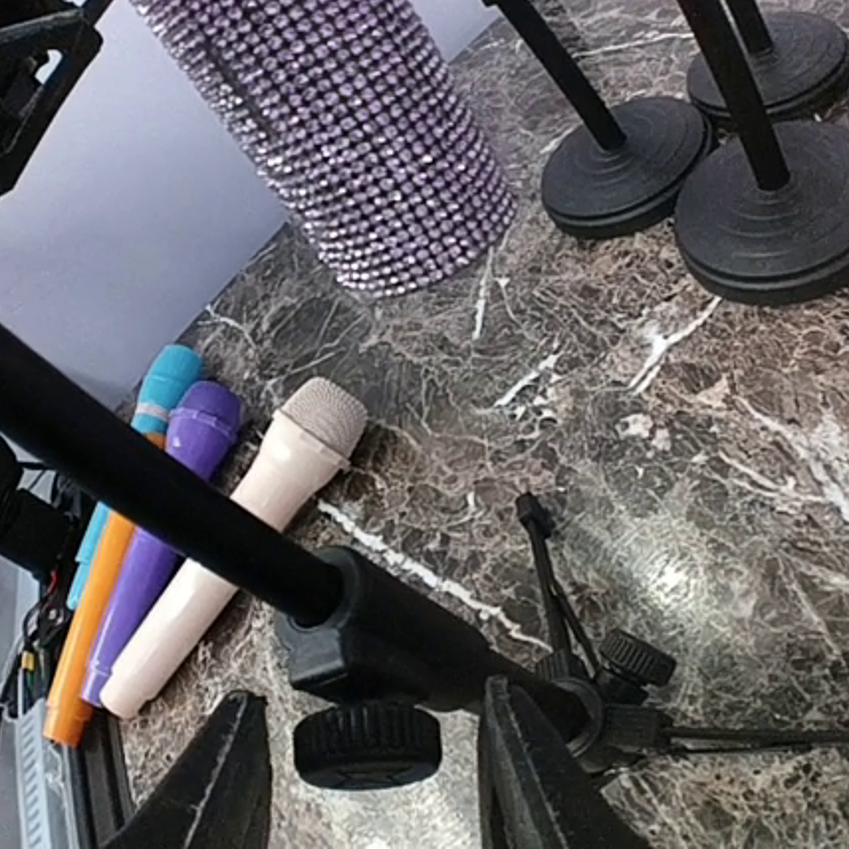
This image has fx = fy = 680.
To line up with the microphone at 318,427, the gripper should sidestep left.
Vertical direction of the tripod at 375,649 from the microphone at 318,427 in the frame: down
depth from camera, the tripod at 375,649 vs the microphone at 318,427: closer
